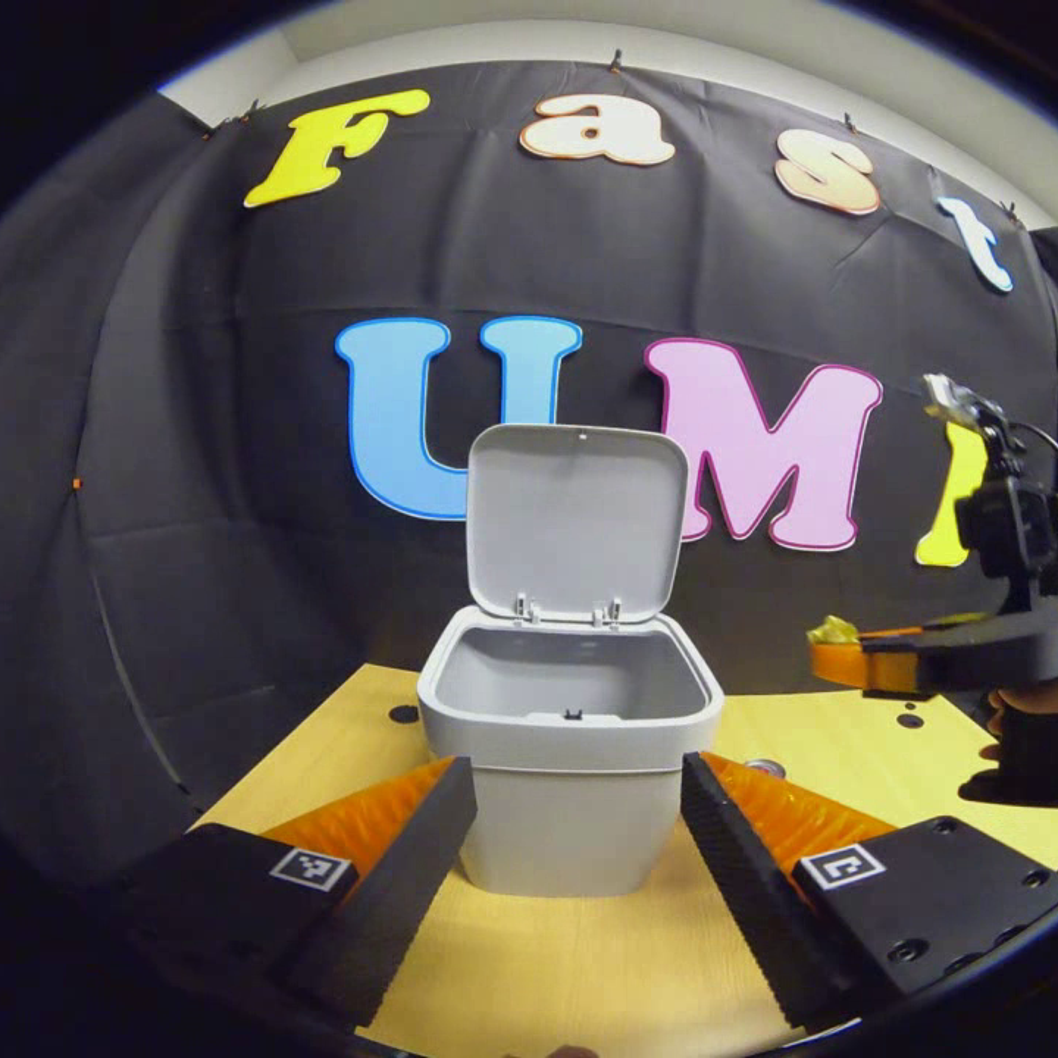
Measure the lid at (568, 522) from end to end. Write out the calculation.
Real size ≈ 19.6 cm
Edge pixels: (468, 515), (680, 531)
Size in the image = √((680 − 468)² + (531 − 515)²) = 213 px
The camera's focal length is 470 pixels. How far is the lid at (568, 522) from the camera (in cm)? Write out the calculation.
Distance from the camera = focal length × real size / size in the image = 470 × 19.6 / 213 = 43.2 cm
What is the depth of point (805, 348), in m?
0.543
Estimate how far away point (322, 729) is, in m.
0.588
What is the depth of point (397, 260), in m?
0.491
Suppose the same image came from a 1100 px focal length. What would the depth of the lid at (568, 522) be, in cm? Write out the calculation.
Distance from the camera = focal length × real size / size in the image = 1100 × 19.6 / 213 = 101.2 cm
